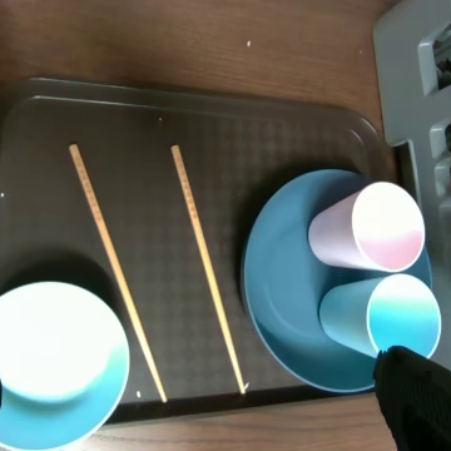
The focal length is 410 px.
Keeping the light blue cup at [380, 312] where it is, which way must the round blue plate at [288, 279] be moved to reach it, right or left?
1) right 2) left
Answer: 1)
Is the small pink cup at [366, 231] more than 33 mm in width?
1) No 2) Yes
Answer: 2)
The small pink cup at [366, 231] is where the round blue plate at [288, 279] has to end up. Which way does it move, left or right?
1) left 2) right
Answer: 2)
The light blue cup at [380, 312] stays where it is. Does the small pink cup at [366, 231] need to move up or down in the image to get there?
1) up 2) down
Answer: 2)
